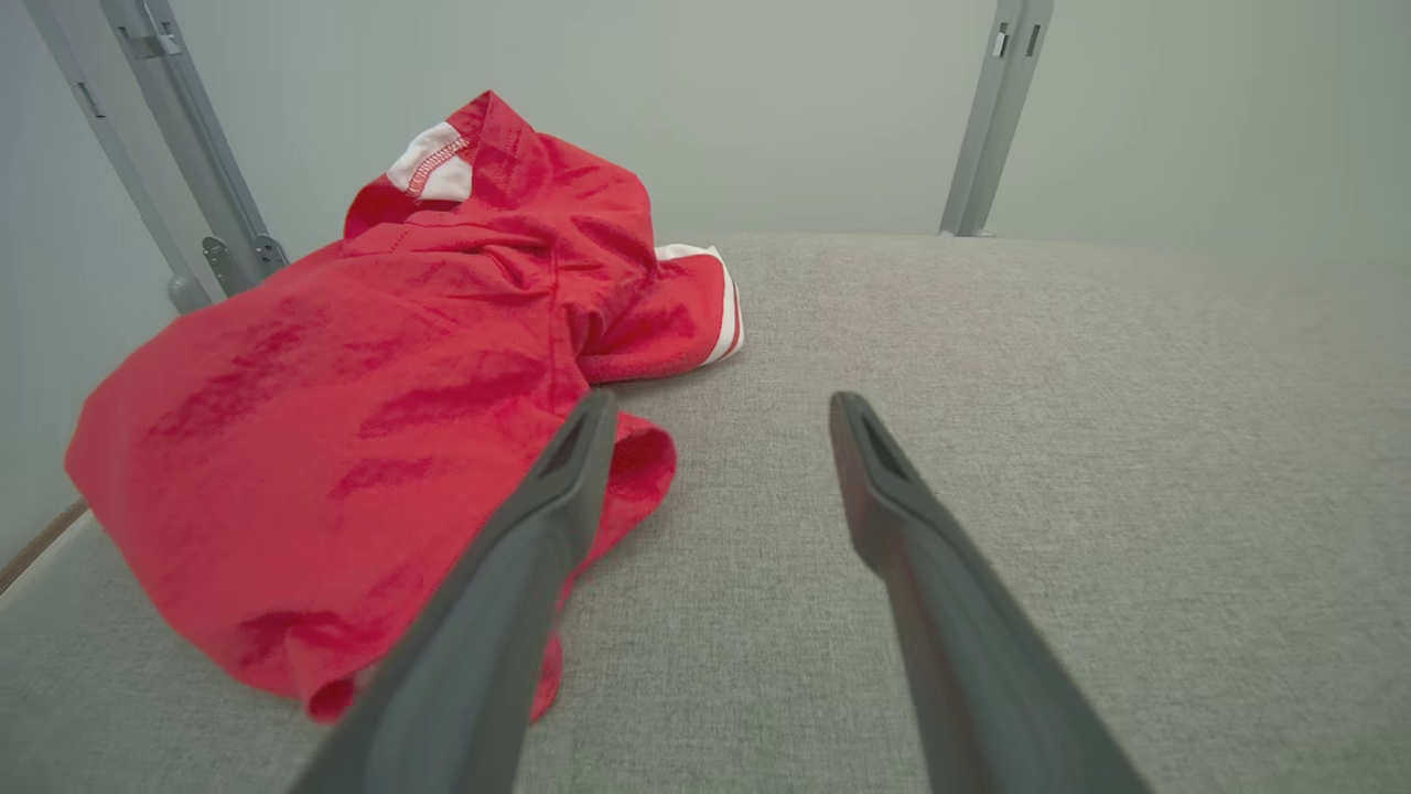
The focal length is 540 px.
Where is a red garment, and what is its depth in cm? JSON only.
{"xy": [311, 437], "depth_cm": 17.0}
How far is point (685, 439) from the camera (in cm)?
23.3
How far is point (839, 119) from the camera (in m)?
0.619
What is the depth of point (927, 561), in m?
0.073
